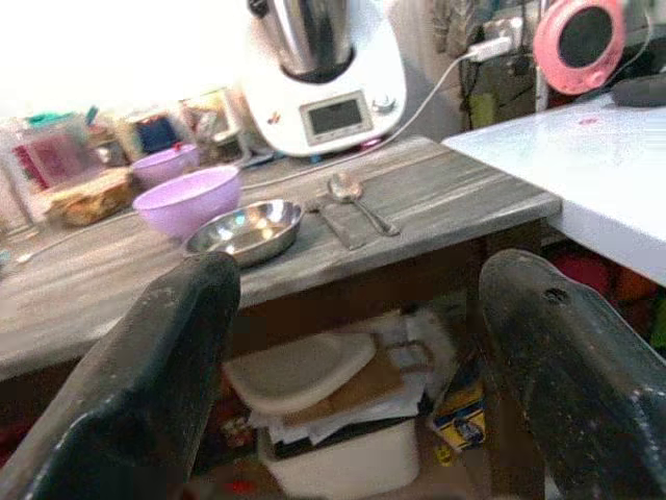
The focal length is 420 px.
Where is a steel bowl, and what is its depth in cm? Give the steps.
Pixel: (257, 231)
Endpoints: (191, 254), (300, 218)
Size in the image = sqrt((300 - 191)**2 + (254 - 218)**2) = 115 px
Physical size ~ 12.7 cm
Distance = focal length * physical size / size in the image = 420 * 12.7 / 115 = 46.4 cm
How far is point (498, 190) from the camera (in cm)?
47.4
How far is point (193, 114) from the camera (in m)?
0.921
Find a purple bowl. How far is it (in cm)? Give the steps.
Pixel: (177, 207)
Endpoints: (149, 223), (238, 178)
Size in the image = sqrt((238 - 149)**2 + (223 - 178)**2) = 100 px
Physical size ~ 12.3 cm
Distance = focal length * physical size / size in the image = 420 * 12.3 / 100 = 51.7 cm
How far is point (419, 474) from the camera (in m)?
0.986
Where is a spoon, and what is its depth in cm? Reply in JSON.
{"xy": [346, 192], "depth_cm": 55.3}
